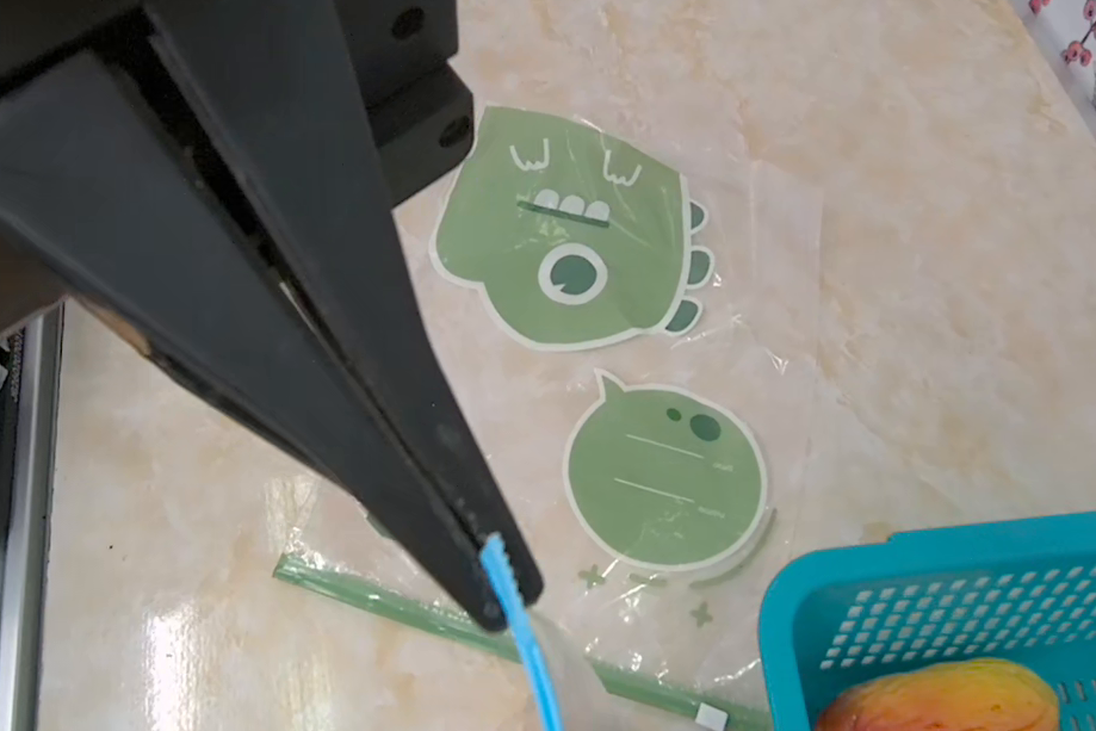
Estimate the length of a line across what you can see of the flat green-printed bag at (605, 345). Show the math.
Real span ≈ 33.6 cm
Edge pixels: (599, 670), (610, 133)
Apparent span = √((610 - 599)² + (670 - 133)²) = 537 px
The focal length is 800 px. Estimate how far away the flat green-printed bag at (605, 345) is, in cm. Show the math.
Depth = focal length · real span / apparent span = 800 · 33.6 / 537 = 50.1 cm
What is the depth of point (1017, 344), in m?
0.498
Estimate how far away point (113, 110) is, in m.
0.088
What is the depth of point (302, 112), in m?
0.094
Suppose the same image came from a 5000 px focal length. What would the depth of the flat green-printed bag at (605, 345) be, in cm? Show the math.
Depth = focal length · real span / apparent span = 5000 · 33.6 / 537 = 312.8 cm
